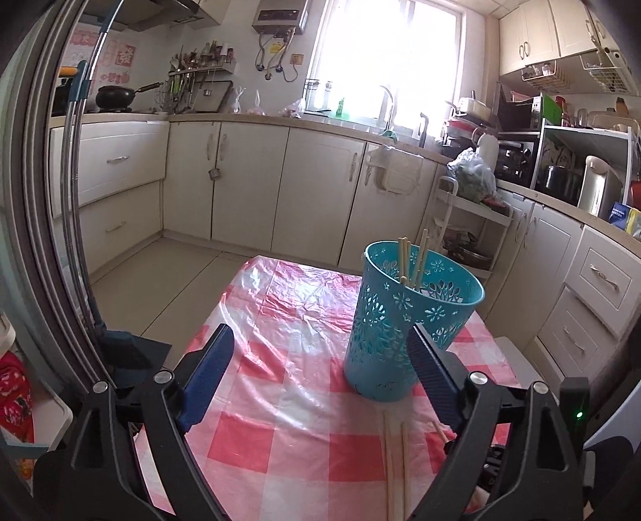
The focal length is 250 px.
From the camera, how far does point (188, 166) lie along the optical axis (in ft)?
3.753

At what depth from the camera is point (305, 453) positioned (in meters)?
0.180

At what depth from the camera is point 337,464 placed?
17.2 centimetres

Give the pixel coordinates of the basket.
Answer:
[385, 329]

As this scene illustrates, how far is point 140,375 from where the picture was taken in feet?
1.564

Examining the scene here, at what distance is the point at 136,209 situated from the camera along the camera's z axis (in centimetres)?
102.5

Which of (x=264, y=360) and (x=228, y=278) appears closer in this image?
(x=264, y=360)

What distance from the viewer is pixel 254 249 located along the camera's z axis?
1.338 metres

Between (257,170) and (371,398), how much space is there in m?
1.142

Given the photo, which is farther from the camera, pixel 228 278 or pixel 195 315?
pixel 228 278

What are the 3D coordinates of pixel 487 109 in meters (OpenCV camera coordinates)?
(1.052, -0.942, 1.051)

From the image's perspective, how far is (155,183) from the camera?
1.126m

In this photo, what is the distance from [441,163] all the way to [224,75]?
5.216 ft

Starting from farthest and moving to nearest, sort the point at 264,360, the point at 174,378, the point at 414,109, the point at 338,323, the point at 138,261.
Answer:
the point at 414,109 > the point at 138,261 > the point at 338,323 > the point at 264,360 > the point at 174,378

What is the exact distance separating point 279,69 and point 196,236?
4.159ft

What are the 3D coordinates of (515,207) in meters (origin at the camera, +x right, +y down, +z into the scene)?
(0.915, -0.246, 0.862)

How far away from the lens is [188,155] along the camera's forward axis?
111.7 cm

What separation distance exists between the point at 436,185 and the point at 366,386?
1.087m
